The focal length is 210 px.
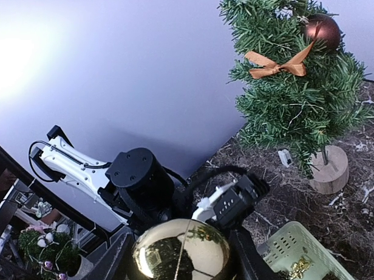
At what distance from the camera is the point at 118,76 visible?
1.854 feet

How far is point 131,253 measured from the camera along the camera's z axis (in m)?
0.075

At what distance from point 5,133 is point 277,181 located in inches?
31.52

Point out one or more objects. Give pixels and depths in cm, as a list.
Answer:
- little white tag [285,157]: 30.5 cm
- shiny gold ball ornament [173,244]: 7.1 cm

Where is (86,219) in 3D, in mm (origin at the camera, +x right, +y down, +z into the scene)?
(-366, 293, 662)

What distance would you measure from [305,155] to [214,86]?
0.493 meters

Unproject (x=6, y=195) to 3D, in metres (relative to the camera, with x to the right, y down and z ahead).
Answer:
(-0.738, 0.232, 0.610)

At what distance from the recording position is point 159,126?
0.659m

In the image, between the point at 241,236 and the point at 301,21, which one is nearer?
the point at 241,236

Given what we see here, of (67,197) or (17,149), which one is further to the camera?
(67,197)

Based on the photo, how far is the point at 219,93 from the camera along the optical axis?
697 mm

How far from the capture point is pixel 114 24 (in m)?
0.510

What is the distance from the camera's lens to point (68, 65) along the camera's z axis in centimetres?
50.2

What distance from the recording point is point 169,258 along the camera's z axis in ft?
0.221

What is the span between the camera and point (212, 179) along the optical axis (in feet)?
2.038

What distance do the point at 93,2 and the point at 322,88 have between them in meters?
0.601

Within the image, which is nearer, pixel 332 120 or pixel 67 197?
pixel 332 120

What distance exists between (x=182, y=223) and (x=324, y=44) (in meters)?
0.215
